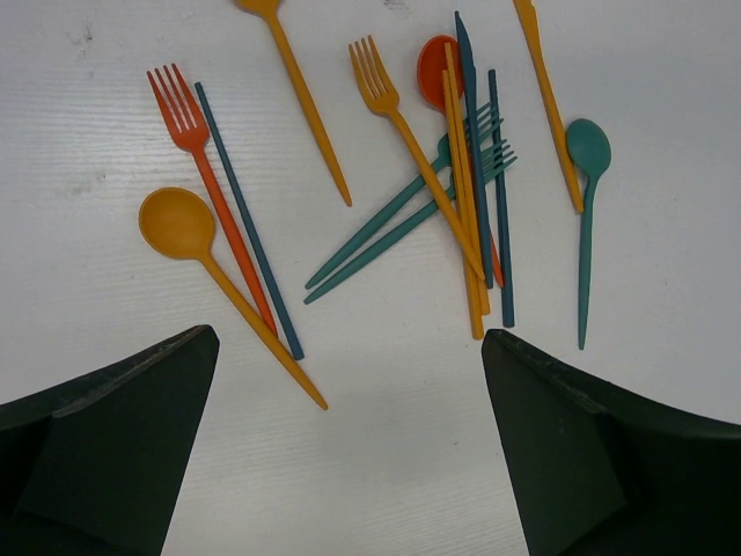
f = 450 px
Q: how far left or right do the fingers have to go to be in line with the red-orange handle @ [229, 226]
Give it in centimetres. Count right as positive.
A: -8.0
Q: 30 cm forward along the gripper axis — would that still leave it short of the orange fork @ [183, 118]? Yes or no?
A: no
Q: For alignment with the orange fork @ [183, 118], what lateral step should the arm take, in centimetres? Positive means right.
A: -10.7
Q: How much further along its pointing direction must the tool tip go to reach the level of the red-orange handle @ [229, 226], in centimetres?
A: 12.6
